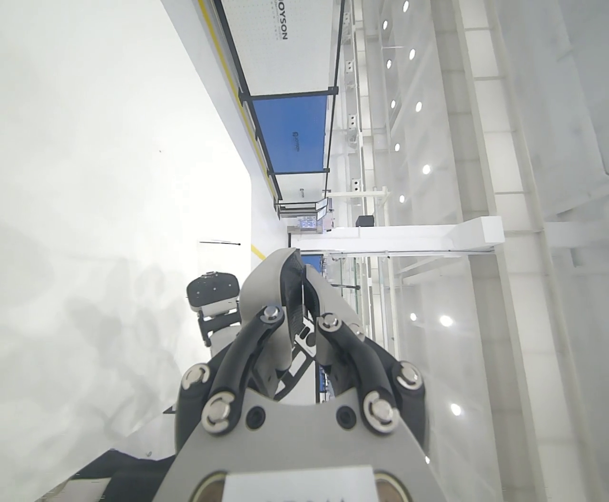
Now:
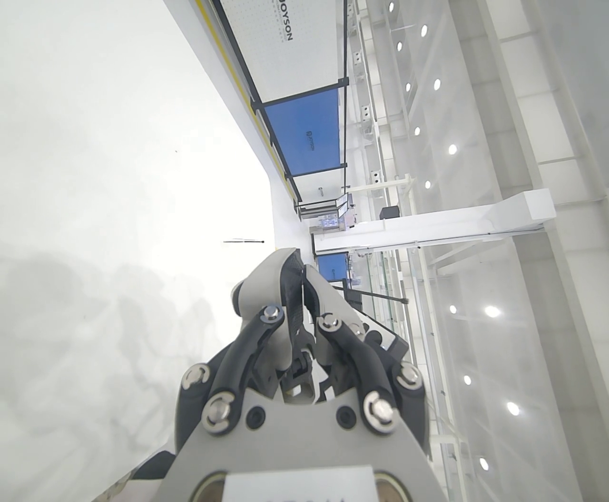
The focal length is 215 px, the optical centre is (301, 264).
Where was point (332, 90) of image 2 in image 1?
[321, 96]
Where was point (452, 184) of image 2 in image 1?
[422, 201]
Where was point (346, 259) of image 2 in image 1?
[320, 261]
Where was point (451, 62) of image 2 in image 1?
[433, 88]
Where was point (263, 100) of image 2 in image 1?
[252, 93]
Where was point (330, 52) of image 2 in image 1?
[323, 59]
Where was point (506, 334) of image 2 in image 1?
[456, 342]
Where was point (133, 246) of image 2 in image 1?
[111, 240]
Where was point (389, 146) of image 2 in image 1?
[370, 157]
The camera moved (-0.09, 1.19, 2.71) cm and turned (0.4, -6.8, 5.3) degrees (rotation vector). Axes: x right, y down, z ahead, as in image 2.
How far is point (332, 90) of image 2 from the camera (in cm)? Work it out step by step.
Same point in image 1: (321, 96)
Lens distortion: small
With the camera's turn undone = (321, 96) rotated by (-0.4, 6.8, -5.3) degrees = (331, 94)
Parallax in y = 94 - 90 = 4 px, too small to triangulate
Depth ≈ 207.1 cm
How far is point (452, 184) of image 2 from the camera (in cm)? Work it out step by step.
Same point in image 1: (422, 201)
Lens distortion: small
With the camera's turn undone = (422, 201) rotated by (-0.4, 6.8, -5.3) degrees = (451, 185)
Parallax in x = 451 - 452 = -1 px, too small to triangulate
Depth ≈ 378.8 cm
